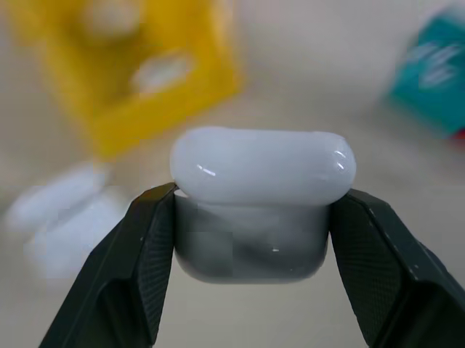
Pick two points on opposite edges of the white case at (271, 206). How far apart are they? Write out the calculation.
Actual size ≈ 4.7 cm
Edges: (176, 204), (329, 208)
Size in pixels = √((329 − 176)² + (208 − 204)²) = 153 px
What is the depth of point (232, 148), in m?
0.08
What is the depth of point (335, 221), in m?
0.09
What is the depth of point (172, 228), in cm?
8.6
